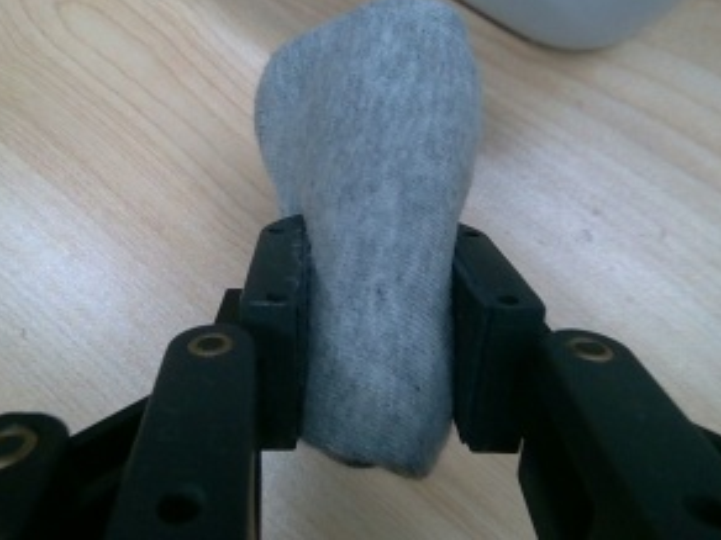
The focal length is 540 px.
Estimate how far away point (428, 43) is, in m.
0.08
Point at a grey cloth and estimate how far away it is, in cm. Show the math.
Location: (366, 92)
Edges: (334, 456), (379, 0)
Size in the image = √((379 - 334)² + (456 - 0)²) = 458 px
Physical size ≈ 7.2 cm
Distance = focal length · physical size / size in the image = 540 · 7.2 / 458 = 8.5 cm
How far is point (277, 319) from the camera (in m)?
0.07
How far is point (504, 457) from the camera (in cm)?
15.2
